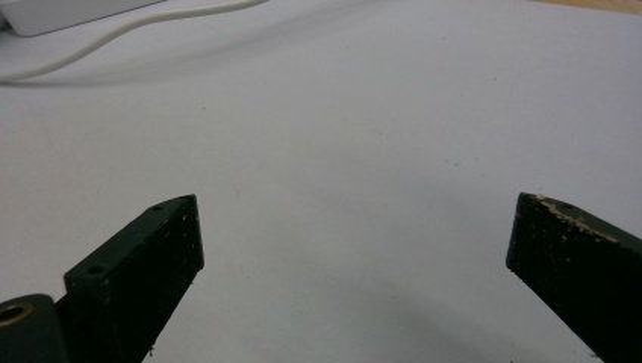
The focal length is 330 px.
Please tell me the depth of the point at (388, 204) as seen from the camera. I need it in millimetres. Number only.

162

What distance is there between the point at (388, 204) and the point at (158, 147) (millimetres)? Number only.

139

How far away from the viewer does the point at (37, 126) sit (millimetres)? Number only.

217

